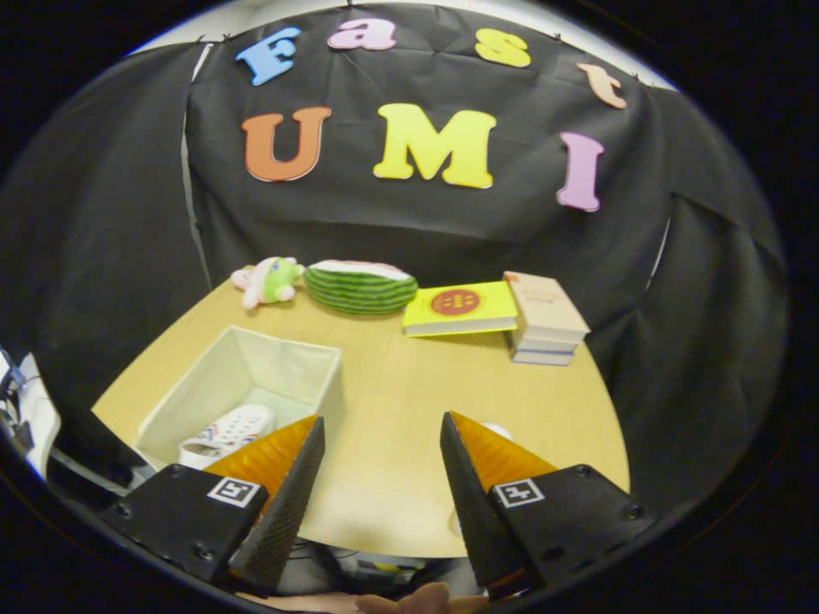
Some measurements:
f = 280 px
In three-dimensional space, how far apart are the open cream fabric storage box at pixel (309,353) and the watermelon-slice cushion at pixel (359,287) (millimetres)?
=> approximately 306 mm
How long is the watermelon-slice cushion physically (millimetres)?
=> approximately 279 mm
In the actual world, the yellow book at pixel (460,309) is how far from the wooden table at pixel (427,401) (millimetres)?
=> approximately 266 mm
